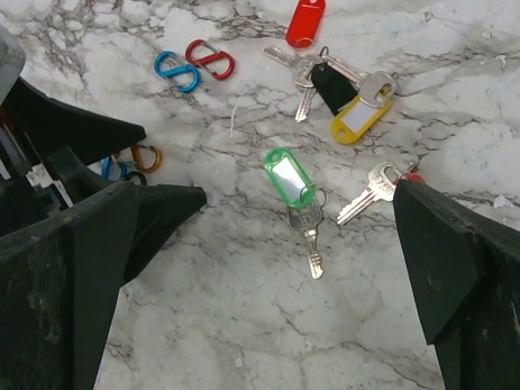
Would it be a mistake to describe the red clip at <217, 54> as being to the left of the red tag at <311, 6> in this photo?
no

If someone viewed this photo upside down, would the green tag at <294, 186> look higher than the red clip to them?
yes

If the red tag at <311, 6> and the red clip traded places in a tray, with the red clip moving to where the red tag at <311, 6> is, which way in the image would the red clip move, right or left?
right

